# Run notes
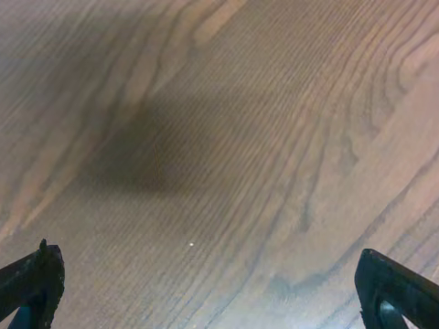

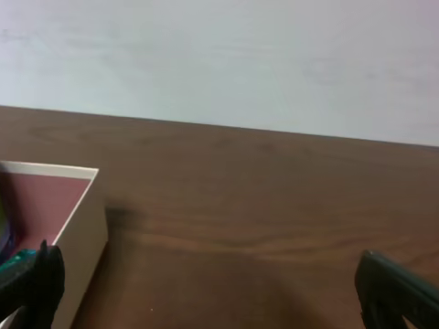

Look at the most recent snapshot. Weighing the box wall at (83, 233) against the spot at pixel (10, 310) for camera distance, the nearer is the spot at pixel (10, 310).
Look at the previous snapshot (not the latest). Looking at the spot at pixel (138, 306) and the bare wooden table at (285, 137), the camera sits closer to the spot at pixel (138, 306).
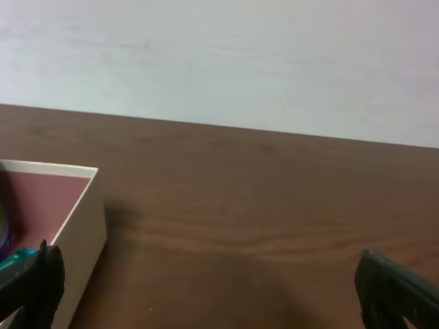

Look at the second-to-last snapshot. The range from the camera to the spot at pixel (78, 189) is 28.0 cm.
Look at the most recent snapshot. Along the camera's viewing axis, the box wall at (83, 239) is 25.0 cm out.
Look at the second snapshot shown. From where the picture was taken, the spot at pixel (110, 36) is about 53.0 cm away.
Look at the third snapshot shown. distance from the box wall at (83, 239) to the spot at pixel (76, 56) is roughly 43.2 cm
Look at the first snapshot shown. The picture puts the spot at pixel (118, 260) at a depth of 23.6 cm.
